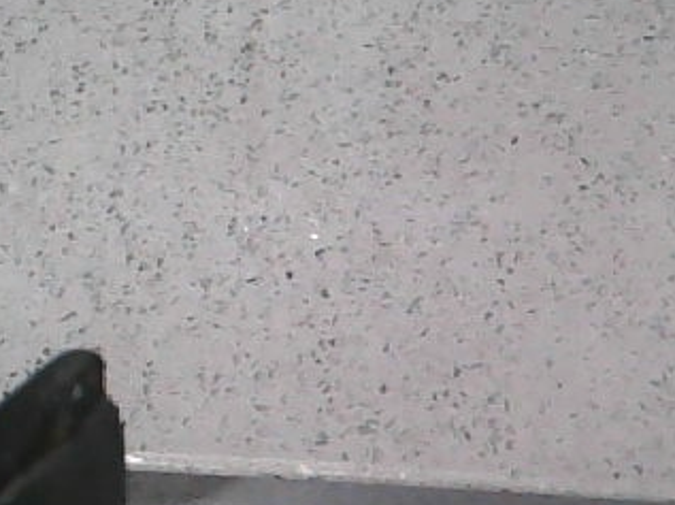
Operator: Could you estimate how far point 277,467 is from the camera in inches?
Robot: 9.9 inches.
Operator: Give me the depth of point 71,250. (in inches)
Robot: 10.8 inches.
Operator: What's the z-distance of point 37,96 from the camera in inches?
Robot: 11.5 inches.
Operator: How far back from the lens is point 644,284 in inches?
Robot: 10.8 inches.
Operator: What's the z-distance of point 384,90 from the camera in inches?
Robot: 11.7 inches.
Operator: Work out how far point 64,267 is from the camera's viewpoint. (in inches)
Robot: 10.7 inches.
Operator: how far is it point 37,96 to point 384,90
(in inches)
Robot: 3.8 inches.
